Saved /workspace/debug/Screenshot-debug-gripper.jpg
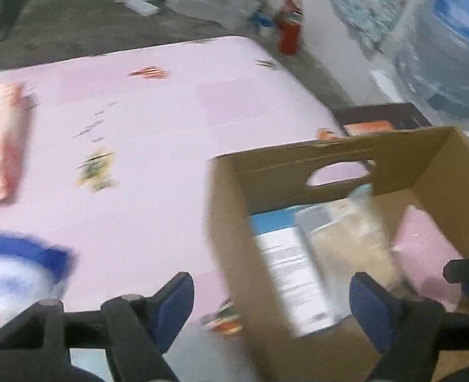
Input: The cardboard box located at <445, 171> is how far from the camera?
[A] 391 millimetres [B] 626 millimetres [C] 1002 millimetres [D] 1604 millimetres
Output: [A] 391 millimetres
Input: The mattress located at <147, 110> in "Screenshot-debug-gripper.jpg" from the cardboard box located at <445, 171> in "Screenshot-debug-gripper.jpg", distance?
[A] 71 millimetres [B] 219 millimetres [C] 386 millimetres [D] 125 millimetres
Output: [C] 386 millimetres
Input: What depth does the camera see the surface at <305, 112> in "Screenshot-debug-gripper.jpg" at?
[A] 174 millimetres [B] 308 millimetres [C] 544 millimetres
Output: [C] 544 millimetres
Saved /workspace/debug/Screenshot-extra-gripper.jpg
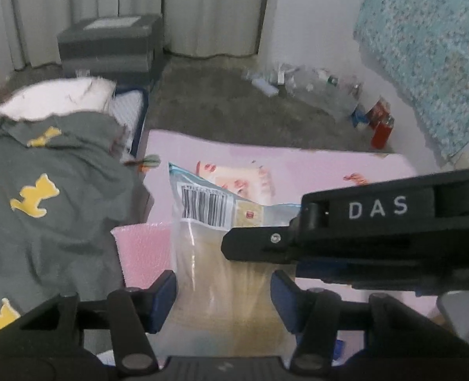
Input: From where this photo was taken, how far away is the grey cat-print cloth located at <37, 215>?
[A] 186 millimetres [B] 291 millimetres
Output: [B] 291 millimetres
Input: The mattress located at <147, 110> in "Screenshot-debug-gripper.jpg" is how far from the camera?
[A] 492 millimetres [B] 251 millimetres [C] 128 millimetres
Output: [A] 492 millimetres
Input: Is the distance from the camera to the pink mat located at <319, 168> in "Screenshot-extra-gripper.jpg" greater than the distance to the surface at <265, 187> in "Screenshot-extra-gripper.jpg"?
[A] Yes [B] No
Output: [A] Yes
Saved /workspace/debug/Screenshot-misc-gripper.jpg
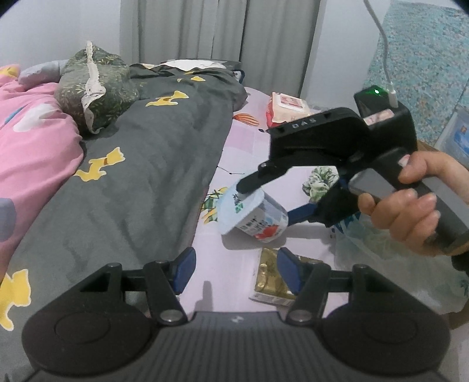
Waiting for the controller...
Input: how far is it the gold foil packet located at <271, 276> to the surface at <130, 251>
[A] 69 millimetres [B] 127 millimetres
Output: [B] 127 millimetres
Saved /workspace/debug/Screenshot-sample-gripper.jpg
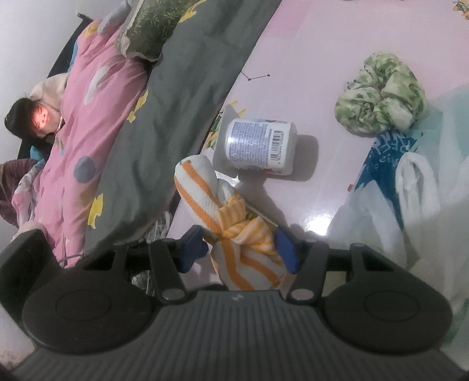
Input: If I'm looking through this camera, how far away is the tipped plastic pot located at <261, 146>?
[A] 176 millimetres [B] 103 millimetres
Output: [A] 176 millimetres
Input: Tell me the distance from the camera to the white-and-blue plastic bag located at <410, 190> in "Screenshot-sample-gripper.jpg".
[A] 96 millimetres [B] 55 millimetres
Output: [A] 96 millimetres
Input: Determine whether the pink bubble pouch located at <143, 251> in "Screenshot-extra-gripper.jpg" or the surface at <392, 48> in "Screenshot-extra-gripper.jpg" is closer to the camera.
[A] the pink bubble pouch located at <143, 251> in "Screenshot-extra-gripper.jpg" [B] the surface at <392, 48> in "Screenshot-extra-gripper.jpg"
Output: [A] the pink bubble pouch located at <143, 251> in "Screenshot-extra-gripper.jpg"
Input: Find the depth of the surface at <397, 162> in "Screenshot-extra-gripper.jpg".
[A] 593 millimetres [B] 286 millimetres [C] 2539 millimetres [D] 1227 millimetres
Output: [A] 593 millimetres
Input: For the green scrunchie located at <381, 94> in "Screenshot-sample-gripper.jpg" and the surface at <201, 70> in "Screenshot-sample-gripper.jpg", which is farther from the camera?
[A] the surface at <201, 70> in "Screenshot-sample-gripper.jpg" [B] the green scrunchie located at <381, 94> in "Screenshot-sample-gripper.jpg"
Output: [A] the surface at <201, 70> in "Screenshot-sample-gripper.jpg"
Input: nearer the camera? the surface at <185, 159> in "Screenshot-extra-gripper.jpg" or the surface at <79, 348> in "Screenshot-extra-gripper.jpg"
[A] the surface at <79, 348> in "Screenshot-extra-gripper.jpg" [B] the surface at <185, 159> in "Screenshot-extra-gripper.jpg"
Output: [A] the surface at <79, 348> in "Screenshot-extra-gripper.jpg"
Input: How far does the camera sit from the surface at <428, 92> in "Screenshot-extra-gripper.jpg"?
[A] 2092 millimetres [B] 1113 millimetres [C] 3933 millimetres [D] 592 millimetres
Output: [B] 1113 millimetres
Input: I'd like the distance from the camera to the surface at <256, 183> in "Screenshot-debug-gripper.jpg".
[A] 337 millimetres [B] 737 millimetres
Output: [A] 337 millimetres
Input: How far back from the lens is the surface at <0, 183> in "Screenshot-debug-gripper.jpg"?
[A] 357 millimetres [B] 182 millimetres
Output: [A] 357 millimetres
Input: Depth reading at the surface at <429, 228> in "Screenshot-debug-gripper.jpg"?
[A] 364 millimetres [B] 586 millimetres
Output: [A] 364 millimetres
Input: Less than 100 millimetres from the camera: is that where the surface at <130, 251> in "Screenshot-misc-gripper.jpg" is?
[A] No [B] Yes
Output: [A] No
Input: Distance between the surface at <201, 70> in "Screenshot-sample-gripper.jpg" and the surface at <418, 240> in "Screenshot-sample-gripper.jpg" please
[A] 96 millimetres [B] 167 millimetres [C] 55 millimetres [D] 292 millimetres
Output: [D] 292 millimetres
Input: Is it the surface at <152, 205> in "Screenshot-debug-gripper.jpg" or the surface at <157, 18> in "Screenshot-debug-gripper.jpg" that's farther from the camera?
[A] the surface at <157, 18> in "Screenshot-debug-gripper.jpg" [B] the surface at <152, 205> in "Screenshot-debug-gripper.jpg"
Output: [A] the surface at <157, 18> in "Screenshot-debug-gripper.jpg"
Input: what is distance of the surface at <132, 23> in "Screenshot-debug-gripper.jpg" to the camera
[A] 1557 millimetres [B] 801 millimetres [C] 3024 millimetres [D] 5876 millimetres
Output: [A] 1557 millimetres
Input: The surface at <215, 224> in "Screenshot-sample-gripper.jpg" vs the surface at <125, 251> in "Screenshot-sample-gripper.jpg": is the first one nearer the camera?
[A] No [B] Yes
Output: [A] No
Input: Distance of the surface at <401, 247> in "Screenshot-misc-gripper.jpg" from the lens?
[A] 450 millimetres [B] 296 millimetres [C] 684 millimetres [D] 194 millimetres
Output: [D] 194 millimetres
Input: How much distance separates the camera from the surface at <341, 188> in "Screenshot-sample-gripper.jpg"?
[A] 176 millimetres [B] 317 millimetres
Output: [A] 176 millimetres
